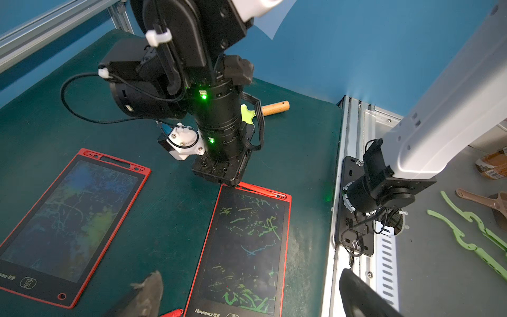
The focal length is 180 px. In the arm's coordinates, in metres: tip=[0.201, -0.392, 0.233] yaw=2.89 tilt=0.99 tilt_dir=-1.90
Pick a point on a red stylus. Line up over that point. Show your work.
Red stylus: at (260, 191)
Going straight down, the gripper lands at: (233, 277)
Gap right in the picture ≈ 0.046 m
Gap up in the picture ≈ 0.141 m
Picture right, in the arm's axes = (cos(yaw), sin(yaw)) = (cos(2.89), sin(2.89)) = (-0.969, 0.249)
Picture up, in the arm's axes = (-sin(yaw), cos(yaw)) = (-0.249, -0.969)
Move = gap right · picture right + gap up · picture up = 0.046 · (-0.969, 0.249) + 0.141 · (-0.249, -0.969) = (-0.080, -0.125) m
Target = tip + move = (0.201, -0.392) + (-0.080, -0.125) = (0.121, -0.517) m
Distance to move = √((-0.080)² + (-0.125)²) = 0.148 m
Lined up already (within 0.02 m)? 0.148 ≥ 0.02, so no
